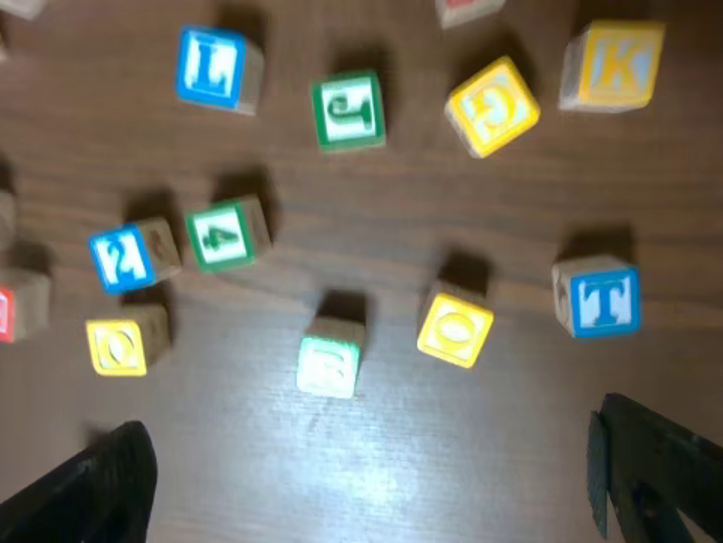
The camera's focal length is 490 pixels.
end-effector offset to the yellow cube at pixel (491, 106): 5.7 centimeters right, 4.8 centimeters up and 15.0 centimeters forward
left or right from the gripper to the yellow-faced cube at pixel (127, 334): left
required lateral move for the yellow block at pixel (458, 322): right
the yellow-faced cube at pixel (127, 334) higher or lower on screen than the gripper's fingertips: higher
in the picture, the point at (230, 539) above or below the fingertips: below
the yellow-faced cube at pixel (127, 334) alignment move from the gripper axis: 12.2 centimeters left and 6.6 centimeters down
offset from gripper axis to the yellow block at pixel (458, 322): 4.7 centimeters right and 4.9 centimeters down
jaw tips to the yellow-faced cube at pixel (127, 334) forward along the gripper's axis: 14.6 centimeters
